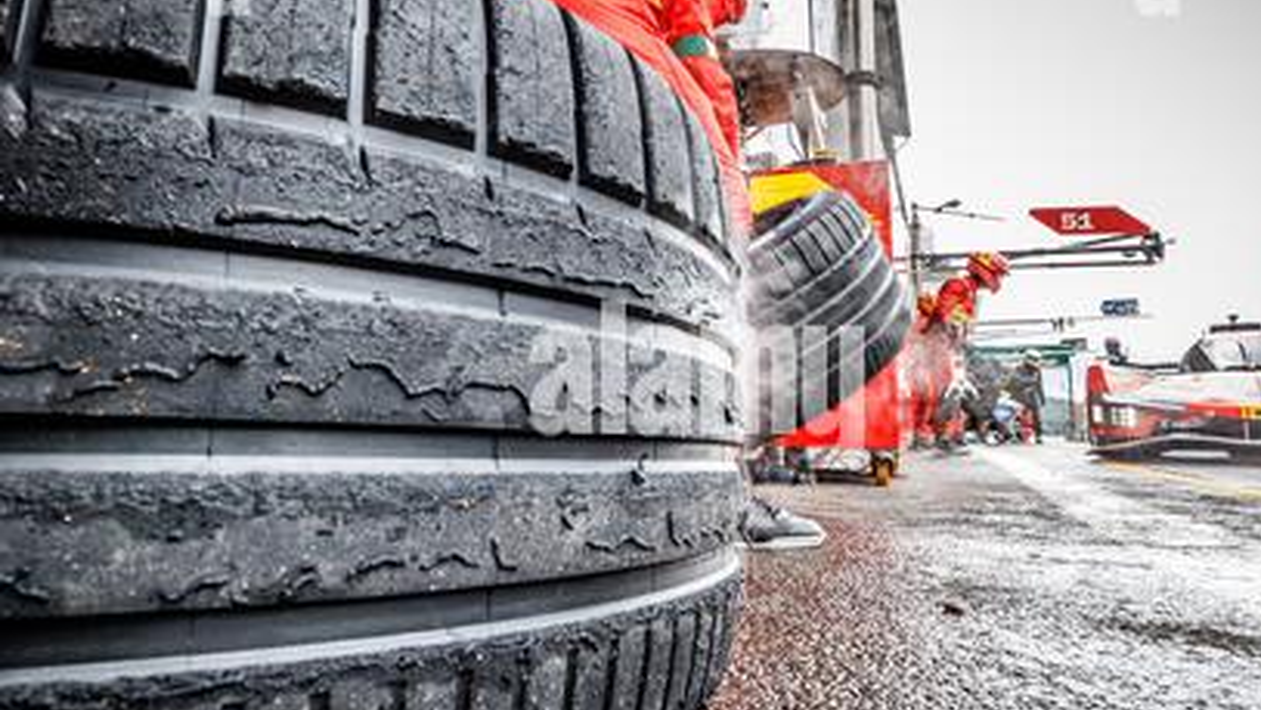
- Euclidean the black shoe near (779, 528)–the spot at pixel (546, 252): 159.6 cm
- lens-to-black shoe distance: 231.0 cm
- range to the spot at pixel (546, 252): 82.3 cm
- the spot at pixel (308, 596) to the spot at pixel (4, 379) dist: 29.0 cm
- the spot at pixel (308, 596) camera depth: 73.3 cm
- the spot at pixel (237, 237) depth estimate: 72.7 cm
